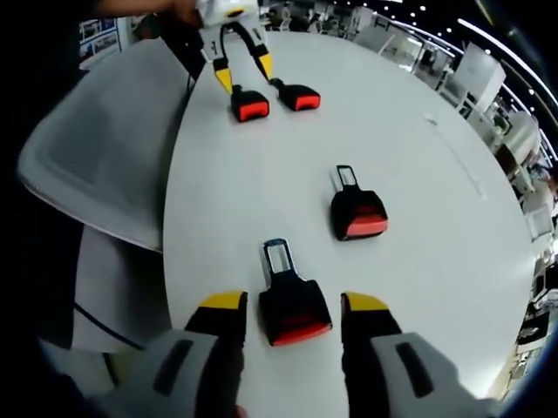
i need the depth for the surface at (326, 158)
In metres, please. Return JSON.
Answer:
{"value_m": 0.224}
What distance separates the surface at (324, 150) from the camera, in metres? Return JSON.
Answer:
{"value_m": 0.231}
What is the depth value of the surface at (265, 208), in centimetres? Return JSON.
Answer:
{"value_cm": 18.5}
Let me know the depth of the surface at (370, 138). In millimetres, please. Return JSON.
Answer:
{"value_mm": 257}
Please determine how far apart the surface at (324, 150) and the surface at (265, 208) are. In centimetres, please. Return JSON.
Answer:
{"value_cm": 11.7}
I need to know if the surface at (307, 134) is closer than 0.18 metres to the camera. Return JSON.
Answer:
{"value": false}
